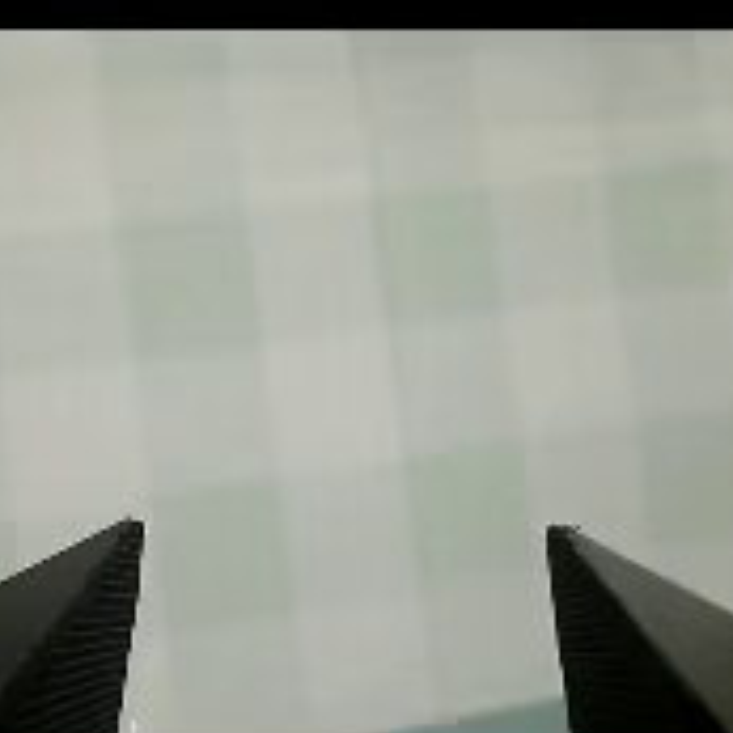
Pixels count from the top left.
Depth estimate for the point at (472, 552), please. In inches, please. Roughly is fine. 13
Depth estimate for the point at (646, 680), please. In inches, please. Roughly is fine. 4
Depth estimate for the point at (362, 277), please. In inches, please. Roughly is fine. 13
Depth estimate for the point at (658, 417), please. In inches, please. Roughly is fine. 13
Depth estimate for the point at (468, 569), please. In inches, please. Roughly is fine. 13
Depth estimate for the point at (493, 599), please. In inches, please. Roughly is fine. 13
How far back from the lens is the point at (137, 124) (inches)? Roughly is fine. 13
